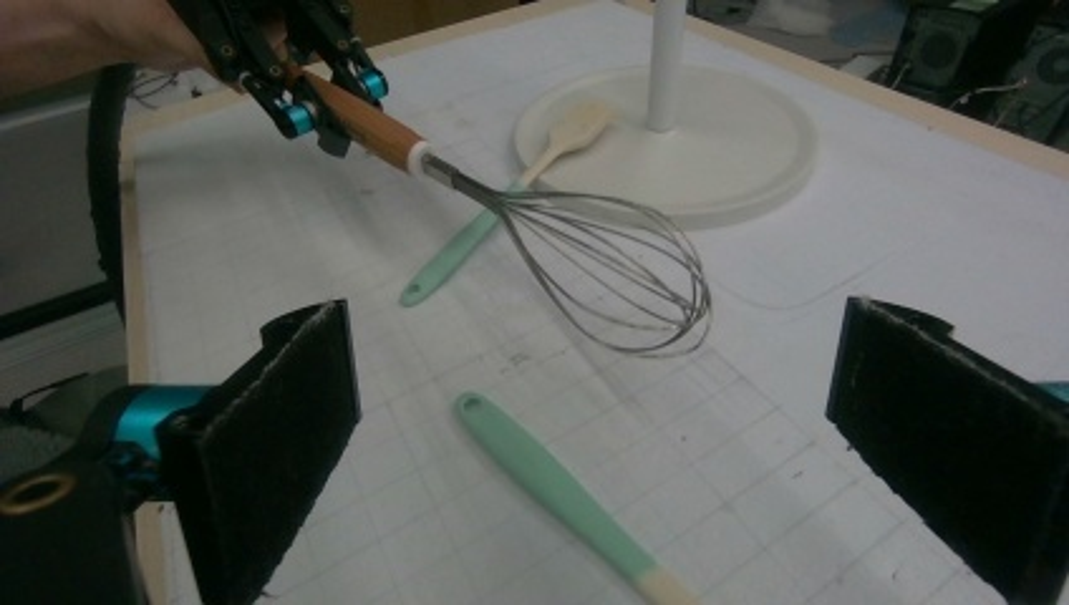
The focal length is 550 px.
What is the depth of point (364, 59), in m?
0.30
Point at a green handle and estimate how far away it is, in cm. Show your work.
Location: (525, 460)
Edge pixels: (540, 501), (568, 472)
Size in the image = √((568 − 540)² + (501 − 472)²) = 40 px
Actual size ≈ 1.6 cm
Distance = focal length × actual size ÷ size in the image = 550 × 1.6 ÷ 40 = 22.0 cm
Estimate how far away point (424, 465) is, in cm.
22.7
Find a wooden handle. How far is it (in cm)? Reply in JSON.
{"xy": [376, 132], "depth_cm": 26.4}
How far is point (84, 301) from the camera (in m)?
1.28
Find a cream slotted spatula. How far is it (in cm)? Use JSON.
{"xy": [576, 132], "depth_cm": 36.6}
